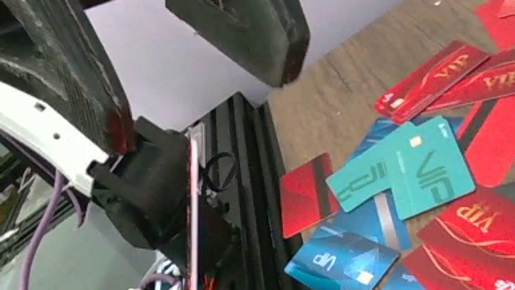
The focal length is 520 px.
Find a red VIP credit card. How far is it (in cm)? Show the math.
Location: (408, 98)
Opposite edges: (386, 115), (474, 47)
Size in pixels = sqrt((474 - 386)^2 + (115 - 47)^2) = 111 px
Physical size ≈ 9.2 cm
Distance = focal length * physical size / size in pixels = 520 * 9.2 / 111 = 43.1 cm
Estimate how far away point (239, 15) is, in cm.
11.9
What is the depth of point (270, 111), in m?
0.631
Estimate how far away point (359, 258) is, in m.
0.381
